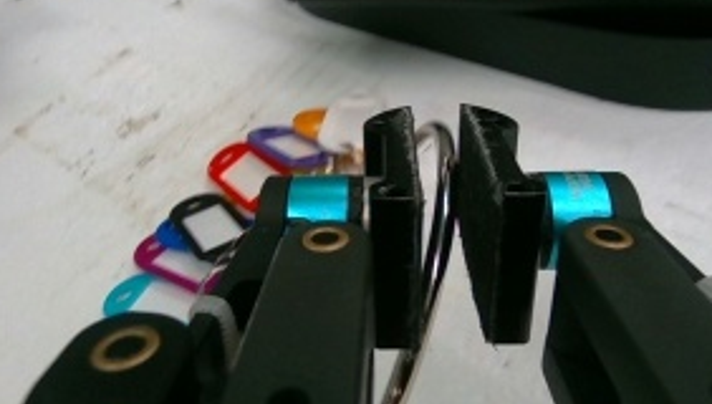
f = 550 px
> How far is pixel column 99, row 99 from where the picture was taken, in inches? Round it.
~12 in
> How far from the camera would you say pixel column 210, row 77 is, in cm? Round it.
~28 cm
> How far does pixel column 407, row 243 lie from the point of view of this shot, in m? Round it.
~0.09 m
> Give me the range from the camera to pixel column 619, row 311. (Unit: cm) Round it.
~6 cm
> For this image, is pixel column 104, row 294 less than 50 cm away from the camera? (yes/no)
Yes
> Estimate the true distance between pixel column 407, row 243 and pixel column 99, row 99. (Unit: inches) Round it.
~10 in
